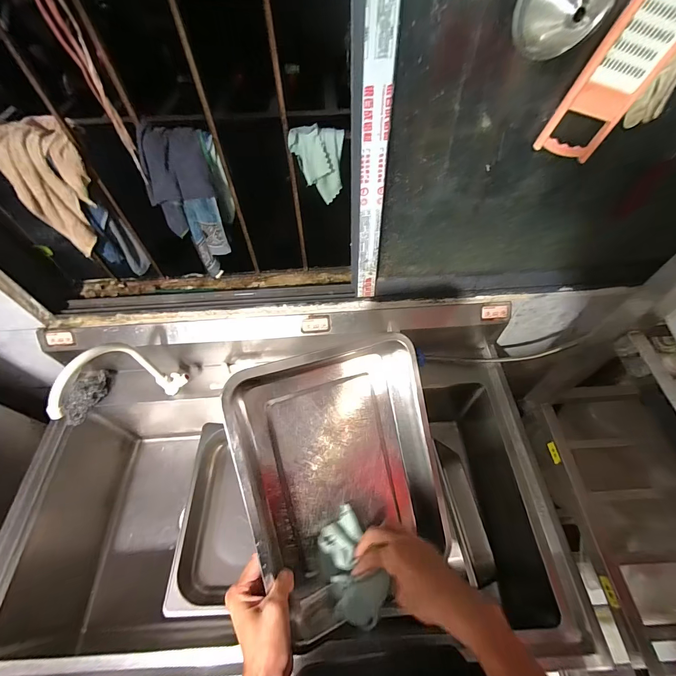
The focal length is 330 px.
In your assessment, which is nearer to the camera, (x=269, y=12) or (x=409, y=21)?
(x=409, y=21)

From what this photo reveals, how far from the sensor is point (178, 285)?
36.35 inches

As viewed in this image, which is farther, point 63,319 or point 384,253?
point 63,319

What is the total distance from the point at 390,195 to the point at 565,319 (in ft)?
2.07

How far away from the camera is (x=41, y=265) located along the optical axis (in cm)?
83.8

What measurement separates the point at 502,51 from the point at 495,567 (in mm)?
1095

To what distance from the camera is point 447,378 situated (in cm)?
95.3

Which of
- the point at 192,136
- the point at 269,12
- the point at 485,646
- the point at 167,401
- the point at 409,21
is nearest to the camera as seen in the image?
the point at 485,646

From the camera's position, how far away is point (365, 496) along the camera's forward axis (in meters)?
0.49

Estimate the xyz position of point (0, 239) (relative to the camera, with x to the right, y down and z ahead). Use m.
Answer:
(-0.752, -0.219, 0.736)

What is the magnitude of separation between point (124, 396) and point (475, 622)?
978mm

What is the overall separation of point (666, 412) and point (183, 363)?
102.0 centimetres

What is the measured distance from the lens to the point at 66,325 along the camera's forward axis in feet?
2.78

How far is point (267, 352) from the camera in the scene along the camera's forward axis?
3.016ft

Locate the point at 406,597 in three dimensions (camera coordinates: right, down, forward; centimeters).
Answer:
(8.0, 30.5, 38.8)

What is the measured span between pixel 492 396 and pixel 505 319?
0.20 m

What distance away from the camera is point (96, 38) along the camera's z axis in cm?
50.7

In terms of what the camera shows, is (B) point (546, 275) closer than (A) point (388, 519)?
No

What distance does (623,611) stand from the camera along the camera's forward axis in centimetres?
57.6

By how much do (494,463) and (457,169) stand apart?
27.38 inches

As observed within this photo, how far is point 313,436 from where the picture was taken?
46.3cm

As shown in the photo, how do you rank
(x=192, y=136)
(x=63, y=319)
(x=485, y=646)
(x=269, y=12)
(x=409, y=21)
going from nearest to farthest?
(x=485, y=646)
(x=409, y=21)
(x=269, y=12)
(x=192, y=136)
(x=63, y=319)

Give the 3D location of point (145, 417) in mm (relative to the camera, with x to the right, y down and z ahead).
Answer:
(-600, 248, 1032)
